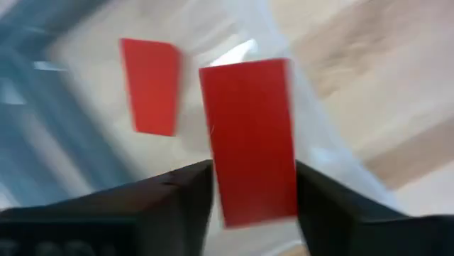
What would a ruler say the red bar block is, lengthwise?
About 0.060 m.

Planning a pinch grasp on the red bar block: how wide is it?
Best guess: 0.030 m.

